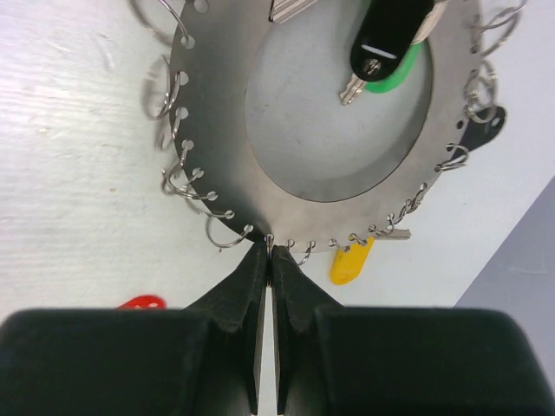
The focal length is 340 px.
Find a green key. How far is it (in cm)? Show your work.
Location: (402, 73)
Edges: (373, 93), (417, 55)
Size in the image = √((417 − 373)² + (93 − 55)²) = 58 px
Real size ≈ 2.4 cm
Distance = focal length × real size ÷ size in the image = 340 × 2.4 ÷ 58 = 14.1 cm
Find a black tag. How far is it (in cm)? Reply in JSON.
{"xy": [486, 126], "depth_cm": 18.3}
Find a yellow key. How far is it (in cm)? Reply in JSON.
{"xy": [351, 263], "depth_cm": 21.9}
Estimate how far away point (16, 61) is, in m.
0.11
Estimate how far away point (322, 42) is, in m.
0.14
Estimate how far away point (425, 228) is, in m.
0.23
